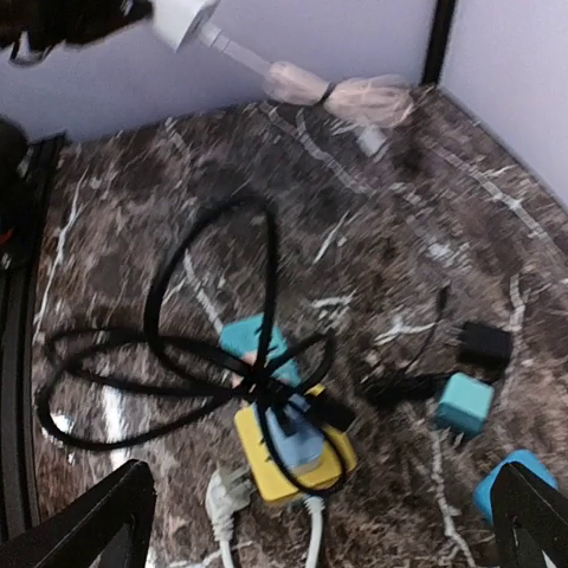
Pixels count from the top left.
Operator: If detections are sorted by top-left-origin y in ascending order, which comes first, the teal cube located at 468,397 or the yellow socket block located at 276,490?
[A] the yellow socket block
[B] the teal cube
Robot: B
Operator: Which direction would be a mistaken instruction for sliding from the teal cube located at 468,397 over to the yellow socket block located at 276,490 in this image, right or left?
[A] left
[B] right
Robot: B
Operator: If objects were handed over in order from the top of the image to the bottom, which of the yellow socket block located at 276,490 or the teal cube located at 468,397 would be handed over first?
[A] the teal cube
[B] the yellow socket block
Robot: A
